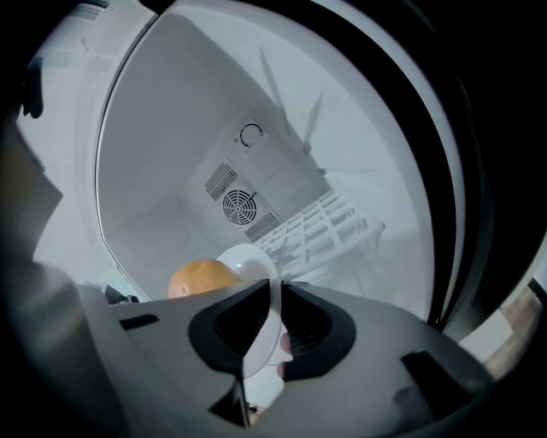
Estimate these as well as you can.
**Is the camera closer to the spot at 294,139 than to the spot at 282,107? Answer in JSON.**
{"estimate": false}

**In this picture, how far from the camera is the spot at 234,182 (millimetres)? A rough figure will do. Answer in JSON.**
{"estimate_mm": 267}

**depth of the spot at 196,298
Measure in millimetres. A rough figure will do. Answer in JSON.**
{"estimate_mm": 62}

**between the spot at 179,233 and the spot at 310,210 which is further from camera
Answer in JSON.**
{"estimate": "spot at 179,233"}

